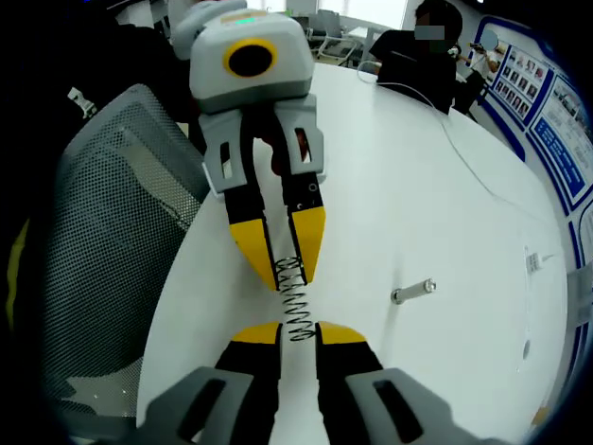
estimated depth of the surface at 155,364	13.0 centimeters.
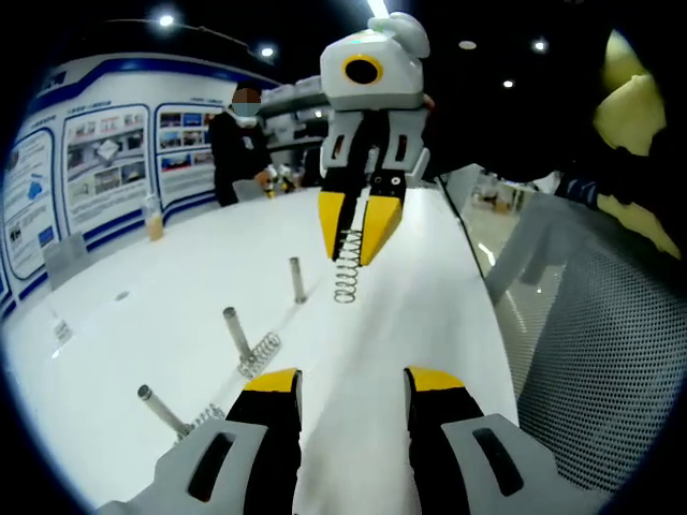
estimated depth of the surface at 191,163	176.9 centimeters.
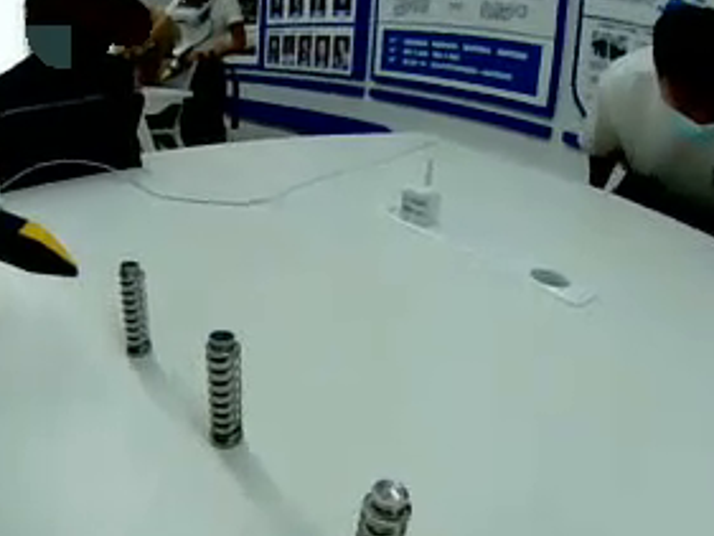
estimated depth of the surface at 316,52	327.7 centimeters.
